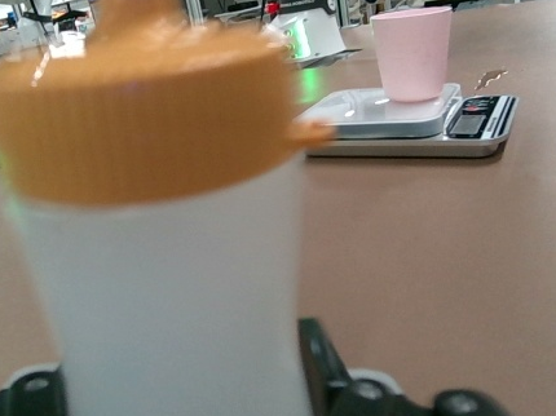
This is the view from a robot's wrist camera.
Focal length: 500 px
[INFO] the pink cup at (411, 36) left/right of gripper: right
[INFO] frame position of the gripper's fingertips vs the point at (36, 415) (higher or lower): higher
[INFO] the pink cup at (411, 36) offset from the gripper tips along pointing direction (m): 0.31
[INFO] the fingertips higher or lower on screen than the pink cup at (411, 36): lower
